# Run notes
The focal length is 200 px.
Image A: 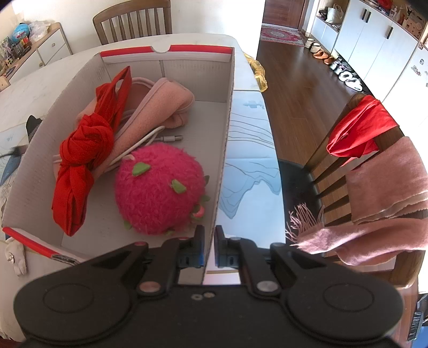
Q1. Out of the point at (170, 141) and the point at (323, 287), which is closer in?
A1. the point at (323, 287)

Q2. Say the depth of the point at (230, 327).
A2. ~4.1 centimetres

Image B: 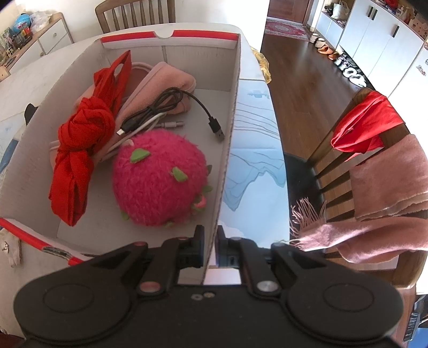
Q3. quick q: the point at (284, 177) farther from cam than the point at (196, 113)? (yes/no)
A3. no

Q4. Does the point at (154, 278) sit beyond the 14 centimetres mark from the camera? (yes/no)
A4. no

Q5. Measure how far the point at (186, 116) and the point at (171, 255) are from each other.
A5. ~20.6 centimetres

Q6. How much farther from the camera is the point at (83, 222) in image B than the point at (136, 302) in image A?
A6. 13.4 centimetres

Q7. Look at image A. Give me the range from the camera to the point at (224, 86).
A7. ~27.0 centimetres

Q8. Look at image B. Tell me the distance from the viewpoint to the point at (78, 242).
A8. ~17.4 centimetres

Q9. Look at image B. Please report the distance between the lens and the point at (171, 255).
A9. ~7.5 centimetres

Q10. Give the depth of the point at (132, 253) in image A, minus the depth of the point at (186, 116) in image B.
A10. -16.7 centimetres

